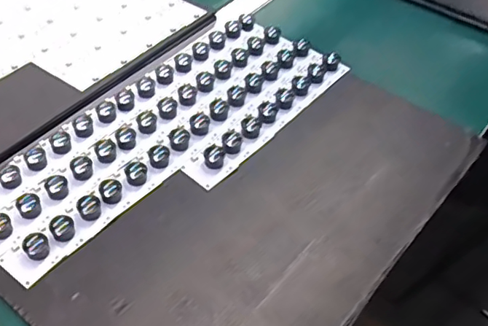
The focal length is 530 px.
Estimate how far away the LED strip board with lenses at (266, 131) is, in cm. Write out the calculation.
Opposite edges: (199, 184), (340, 63)
Real span ≈ 21.3 cm
Span in the image = √((340 - 199)² + (184 - 63)²) = 186 px
Depth = focal length · real span / span in the image = 530 · 21.3 / 186 = 60.7 cm
